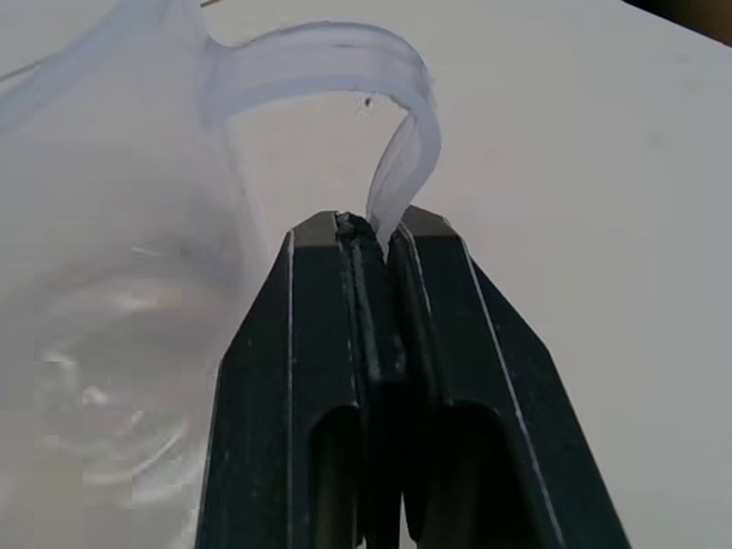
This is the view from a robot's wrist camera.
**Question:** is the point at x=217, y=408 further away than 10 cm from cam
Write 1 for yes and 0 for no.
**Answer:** 0

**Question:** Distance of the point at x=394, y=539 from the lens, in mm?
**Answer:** 71 mm.

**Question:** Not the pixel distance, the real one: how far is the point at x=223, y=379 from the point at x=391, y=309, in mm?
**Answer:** About 20 mm apart.

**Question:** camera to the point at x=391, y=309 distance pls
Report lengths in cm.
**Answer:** Somewhere near 6.9 cm.

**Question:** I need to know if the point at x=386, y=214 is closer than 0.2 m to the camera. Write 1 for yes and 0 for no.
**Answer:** 1

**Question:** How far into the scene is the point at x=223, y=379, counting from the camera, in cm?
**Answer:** The depth is 6.2 cm.

